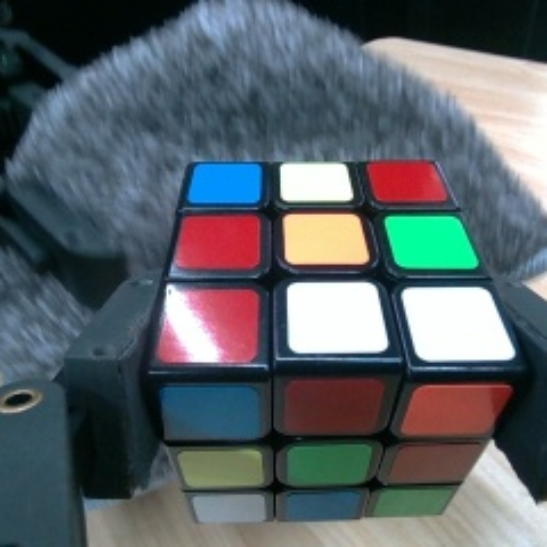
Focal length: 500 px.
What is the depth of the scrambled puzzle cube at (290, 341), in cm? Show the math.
Actual span ≈ 5.6 cm
Edge pixels: (151, 343), (513, 339)
Span in the image = √((513 - 151)² + (343 - 339)²) = 362 px
Distance from the camera = focal length × actual span / span in the image = 500 × 5.6 / 362 = 7.7 cm
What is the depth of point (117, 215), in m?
0.131
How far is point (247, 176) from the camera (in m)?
0.104
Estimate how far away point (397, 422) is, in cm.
8.0
